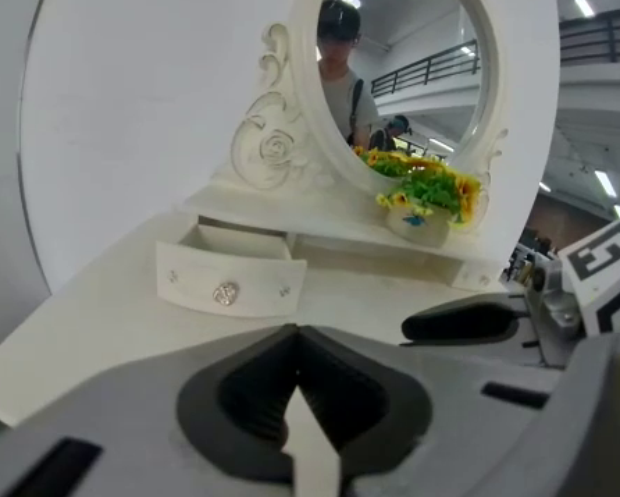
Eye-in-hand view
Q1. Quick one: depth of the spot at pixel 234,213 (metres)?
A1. around 0.279 m

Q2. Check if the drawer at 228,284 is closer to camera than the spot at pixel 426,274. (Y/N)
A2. Y

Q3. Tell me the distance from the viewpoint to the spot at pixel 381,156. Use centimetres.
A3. around 36.5 cm

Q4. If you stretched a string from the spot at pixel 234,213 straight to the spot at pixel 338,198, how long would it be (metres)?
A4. around 0.225 m

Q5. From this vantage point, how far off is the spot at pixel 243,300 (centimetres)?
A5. around 22.6 cm

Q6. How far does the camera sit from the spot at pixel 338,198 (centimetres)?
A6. around 42.1 cm

